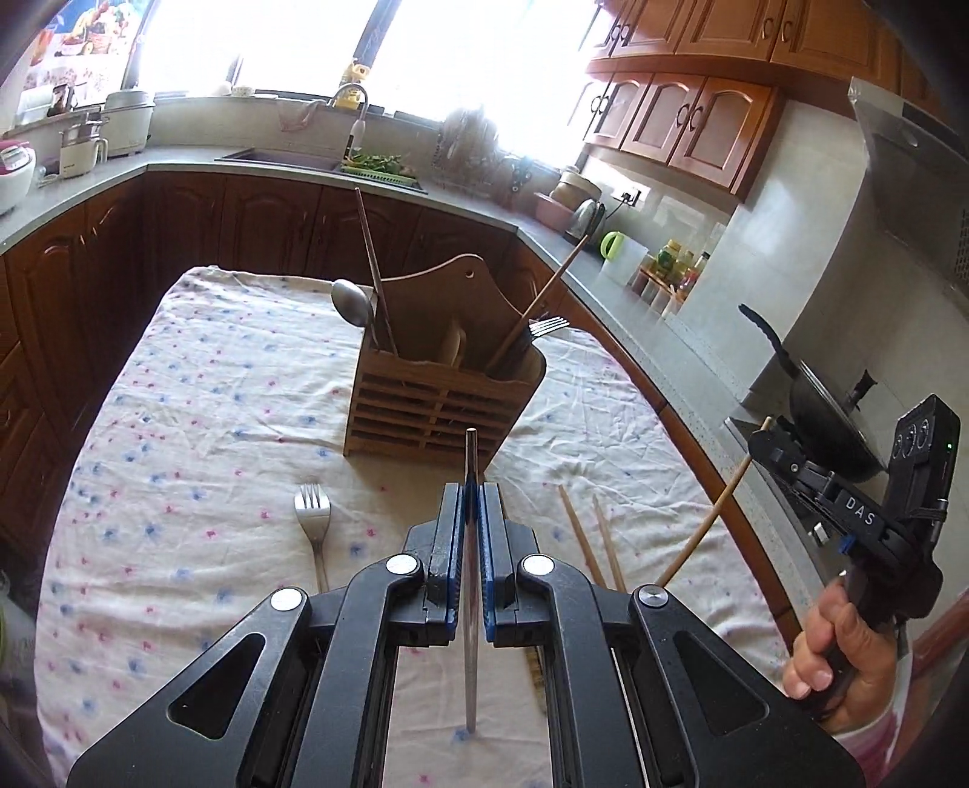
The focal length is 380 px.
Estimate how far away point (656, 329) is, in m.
0.885
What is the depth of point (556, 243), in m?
1.286
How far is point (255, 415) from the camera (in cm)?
31.4
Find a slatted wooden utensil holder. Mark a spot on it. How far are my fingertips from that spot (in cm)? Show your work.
Where the fingertips would meet: at (465, 495), depth ≈ 13.1 cm
Slatted wooden utensil holder: at (412, 408), depth ≈ 29.9 cm
Forward = object depth - fingertip depth = 29.9 - 13.1 = 16.8 cm
Right of the fingertips ≈ -4.3 cm
Down from the fingertips ≈ -2.6 cm
Distance = sqrt(forward^2 + right^2 + down^2) = sqrt(16.8^2 + (-4.3)^2 + (-2.6)^2) = 17.5 cm
